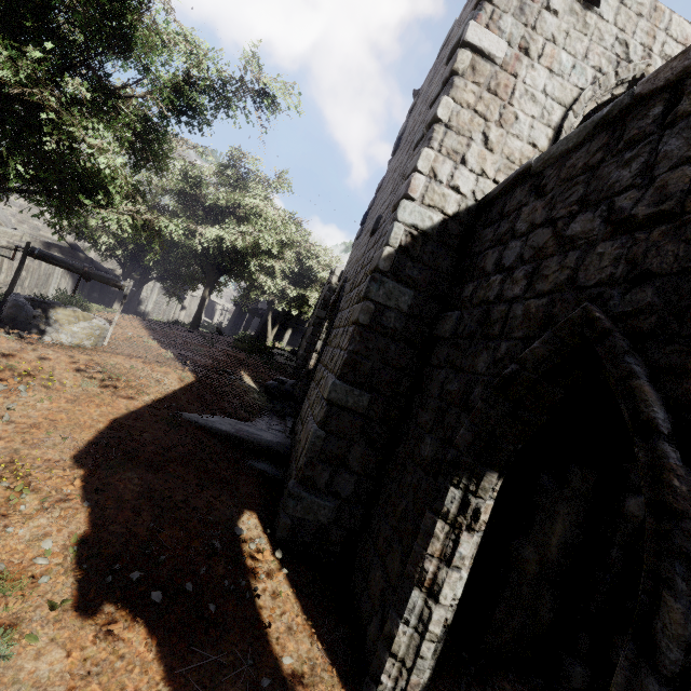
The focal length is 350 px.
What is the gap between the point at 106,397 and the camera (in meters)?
6.15

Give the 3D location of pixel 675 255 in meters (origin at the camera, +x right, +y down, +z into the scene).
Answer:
(2.03, -0.56, 2.13)

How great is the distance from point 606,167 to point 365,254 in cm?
472

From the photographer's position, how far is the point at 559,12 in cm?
556

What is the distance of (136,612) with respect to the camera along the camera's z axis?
10.9ft

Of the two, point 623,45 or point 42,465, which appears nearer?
point 42,465

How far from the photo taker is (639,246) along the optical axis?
7.84 ft

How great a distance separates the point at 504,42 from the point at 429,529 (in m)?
6.97

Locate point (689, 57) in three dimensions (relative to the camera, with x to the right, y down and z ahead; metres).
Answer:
(2.52, -2.11, 2.53)

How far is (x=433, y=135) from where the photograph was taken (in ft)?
17.3

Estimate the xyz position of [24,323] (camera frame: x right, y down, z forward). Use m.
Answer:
(-6.91, -0.48, 7.43)

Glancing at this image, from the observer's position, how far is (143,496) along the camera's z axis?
4.47 meters

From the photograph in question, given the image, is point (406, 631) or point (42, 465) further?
point (42, 465)

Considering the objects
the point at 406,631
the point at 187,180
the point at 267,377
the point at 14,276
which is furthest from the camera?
the point at 187,180

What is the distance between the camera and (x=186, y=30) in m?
6.57

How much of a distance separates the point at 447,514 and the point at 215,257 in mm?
14413

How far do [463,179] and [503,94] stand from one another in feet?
5.02

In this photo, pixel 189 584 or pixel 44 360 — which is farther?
pixel 44 360

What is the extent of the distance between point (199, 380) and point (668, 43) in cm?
1113

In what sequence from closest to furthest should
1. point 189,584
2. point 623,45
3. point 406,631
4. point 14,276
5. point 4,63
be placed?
point 406,631 → point 189,584 → point 4,63 → point 623,45 → point 14,276

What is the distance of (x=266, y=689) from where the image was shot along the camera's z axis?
10.4ft

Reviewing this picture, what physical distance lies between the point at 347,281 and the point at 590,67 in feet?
19.2

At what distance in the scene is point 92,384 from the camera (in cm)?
620
